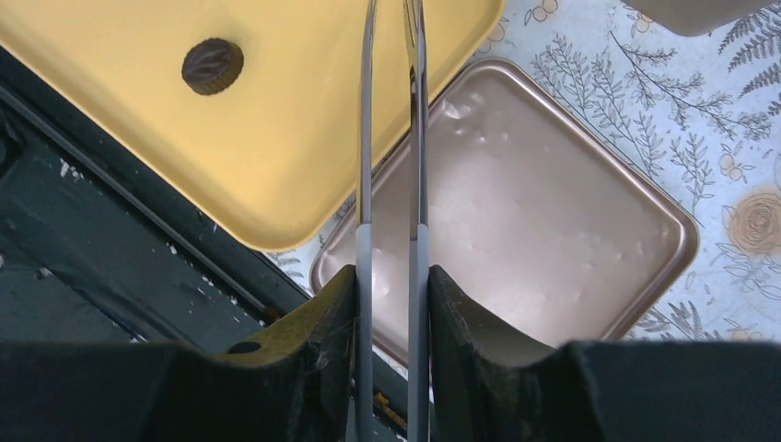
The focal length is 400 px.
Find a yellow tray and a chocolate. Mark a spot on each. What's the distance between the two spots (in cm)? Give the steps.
Yellow tray: at (250, 146), depth ≈ 24.0 cm
Chocolate: at (213, 64), depth ≈ 22.2 cm
Gap in the image plane ≈ 4.5 cm
Depth gap = 24.0 - 22.2 = 1.8 cm
Distance = √(gap in the image plane² + depth gap²) = √(4.5² + 1.8²) = 4.8 cm
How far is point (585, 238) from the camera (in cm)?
25.3
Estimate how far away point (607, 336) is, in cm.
26.1
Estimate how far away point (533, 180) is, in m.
0.247
